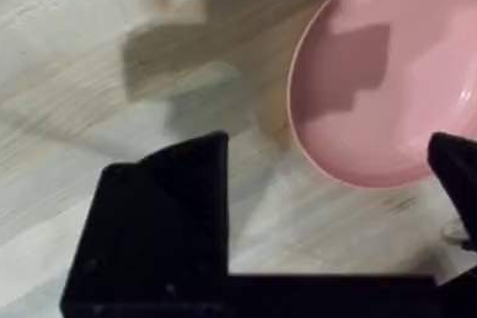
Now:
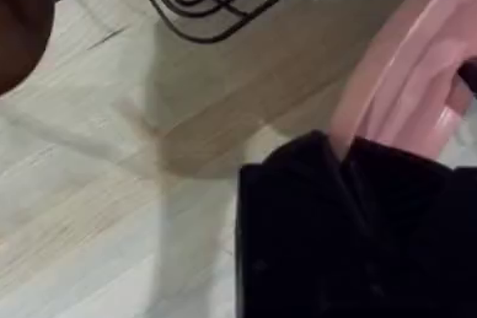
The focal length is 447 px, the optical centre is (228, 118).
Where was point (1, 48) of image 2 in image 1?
moved
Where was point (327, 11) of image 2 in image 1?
out of view
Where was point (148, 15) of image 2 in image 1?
out of view
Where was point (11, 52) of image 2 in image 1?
moved
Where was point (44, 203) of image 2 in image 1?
[21, 81]
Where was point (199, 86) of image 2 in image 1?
out of view
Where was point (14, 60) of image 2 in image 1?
moved
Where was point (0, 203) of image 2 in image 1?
out of view
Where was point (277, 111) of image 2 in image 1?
out of view
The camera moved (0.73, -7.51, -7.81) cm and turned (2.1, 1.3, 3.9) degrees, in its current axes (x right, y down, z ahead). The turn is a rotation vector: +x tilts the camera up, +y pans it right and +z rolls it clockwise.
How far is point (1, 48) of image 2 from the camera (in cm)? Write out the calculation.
Match in image 1: it moved, so can't triangulate
Depth ≈ 12.2 cm
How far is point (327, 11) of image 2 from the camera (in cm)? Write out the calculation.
Match in image 1: out of view, so can't triangulate
Depth ≈ 38.1 cm
